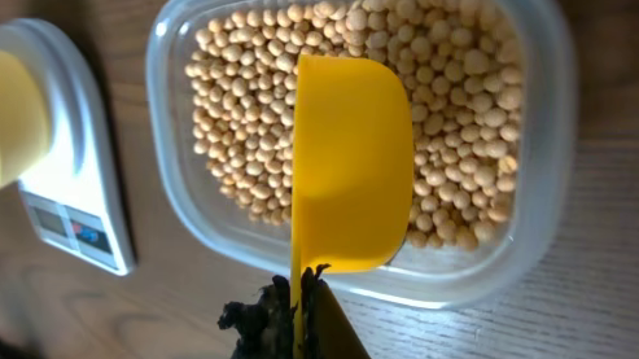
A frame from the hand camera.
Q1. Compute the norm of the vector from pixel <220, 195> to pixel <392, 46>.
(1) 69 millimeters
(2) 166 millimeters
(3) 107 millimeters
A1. (3)

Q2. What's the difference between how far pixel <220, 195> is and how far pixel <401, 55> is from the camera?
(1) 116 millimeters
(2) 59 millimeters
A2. (2)

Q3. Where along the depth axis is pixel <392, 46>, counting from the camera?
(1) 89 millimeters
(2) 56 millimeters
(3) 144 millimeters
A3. (3)

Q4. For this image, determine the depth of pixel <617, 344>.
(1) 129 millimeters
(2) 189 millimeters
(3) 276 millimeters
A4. (2)

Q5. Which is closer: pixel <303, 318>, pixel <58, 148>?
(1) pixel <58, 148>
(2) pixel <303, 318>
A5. (2)

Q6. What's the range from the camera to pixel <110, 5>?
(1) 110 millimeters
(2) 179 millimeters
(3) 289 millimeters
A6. (3)

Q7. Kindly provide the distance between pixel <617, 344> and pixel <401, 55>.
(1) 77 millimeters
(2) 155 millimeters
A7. (2)

